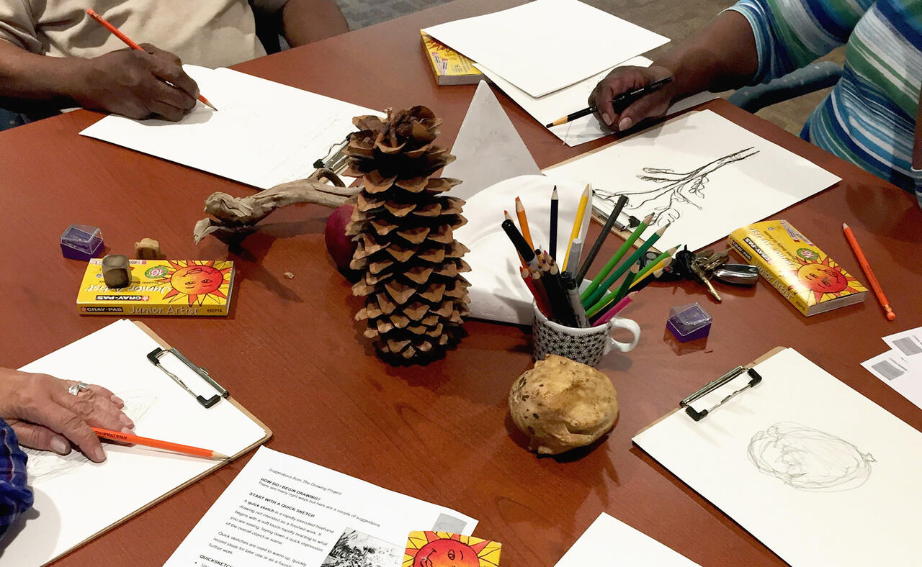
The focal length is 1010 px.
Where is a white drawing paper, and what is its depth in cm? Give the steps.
Pixel: (240, 129)
Opposite edges: (83, 132), (379, 112)
Apparent size = √((379 − 83)² + (132 − 112)²) = 297 px
Actual size ≈ 40.6 cm
Depth = focal length × actual size ÷ apparent size = 1010 × 40.6 ÷ 297 = 138.1 cm
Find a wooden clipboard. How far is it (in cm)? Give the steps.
Pixel: (750, 365)
Opposite edges: (635, 434), (784, 346)
Apparent size = √((784 − 635)² + (434 − 346)²) = 173 px
Actual size ≈ 18.8 cm
Depth = focal length × actual size ÷ apparent size = 1010 × 18.8 ÷ 173 = 109.8 cm
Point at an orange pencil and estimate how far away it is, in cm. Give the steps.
Pixel: (158, 444)
Opposite edges: (93, 431), (227, 457)
Apparent size = √((227 − 93)² + (457 − 431)²) = 136 px
Actual size ≈ 13.3 cm
Depth = focal length × actual size ÷ apparent size = 1010 × 13.3 ÷ 136 = 98.8 cm
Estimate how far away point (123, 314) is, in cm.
111.1
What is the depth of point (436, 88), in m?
1.48
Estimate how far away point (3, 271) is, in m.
1.16
